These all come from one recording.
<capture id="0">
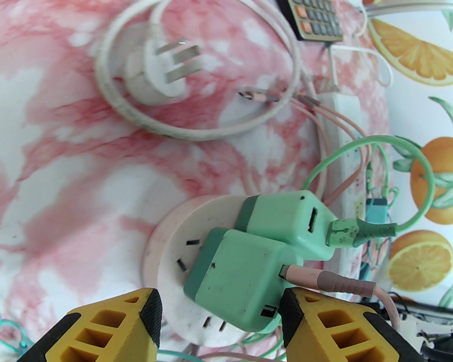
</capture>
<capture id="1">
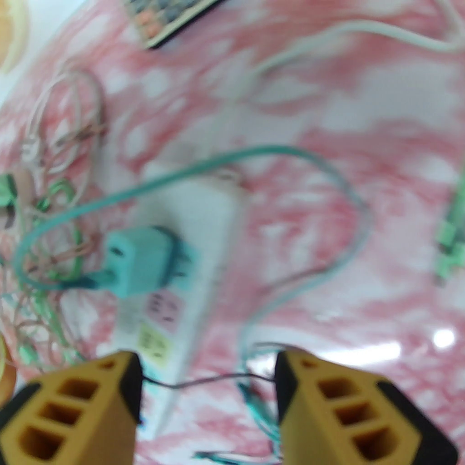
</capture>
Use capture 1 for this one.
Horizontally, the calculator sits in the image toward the left.
